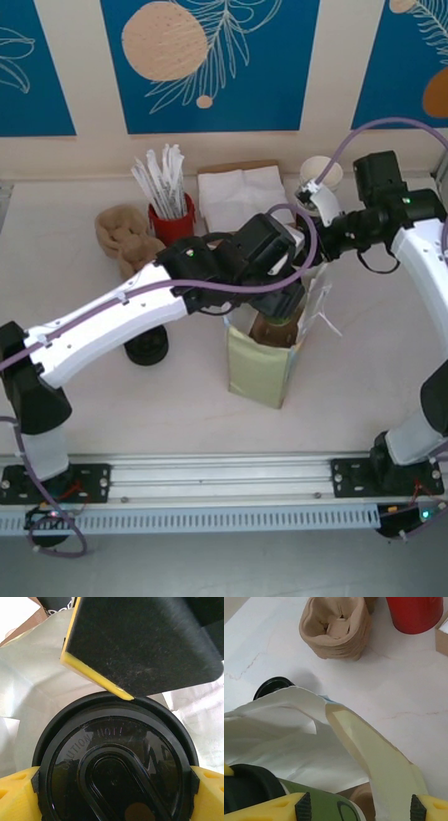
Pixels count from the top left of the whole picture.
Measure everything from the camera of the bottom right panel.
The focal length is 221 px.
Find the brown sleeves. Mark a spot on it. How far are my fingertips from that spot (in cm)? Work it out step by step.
Where the fingertips would meet: at (360, 803), depth ~ 9.4 cm
Brown sleeves: at (336, 624), depth ~ 39.1 cm
Ahead = object depth - fingertip depth = 39.1 - 9.4 = 29.7 cm
Right of the fingertips ~ -3.9 cm
Down from the fingertips ~ -21.3 cm
Total distance = sqrt(ahead**2 + right**2 + down**2) = sqrt(29.7**2 + (-3.9)**2 + (-21.3)**2) = 36.8 cm
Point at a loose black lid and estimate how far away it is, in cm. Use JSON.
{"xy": [271, 687], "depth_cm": 41.1}
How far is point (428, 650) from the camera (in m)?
0.374
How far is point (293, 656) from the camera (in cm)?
48.3
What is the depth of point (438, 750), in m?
0.324
